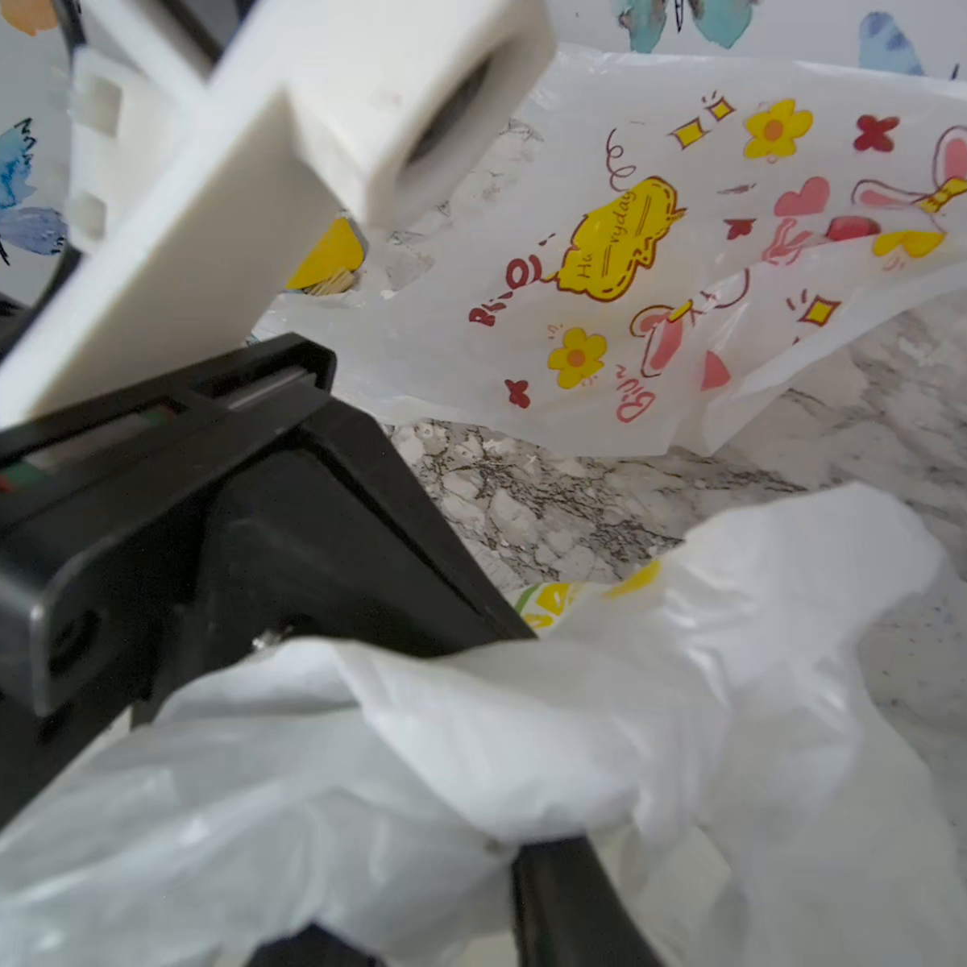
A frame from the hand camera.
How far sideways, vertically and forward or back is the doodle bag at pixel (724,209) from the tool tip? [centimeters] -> 15.5 centimetres right, 7.9 centimetres up and 26.5 centimetres forward in the hand's frame.
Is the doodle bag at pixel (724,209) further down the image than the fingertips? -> No.
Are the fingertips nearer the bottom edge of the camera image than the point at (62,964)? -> No.
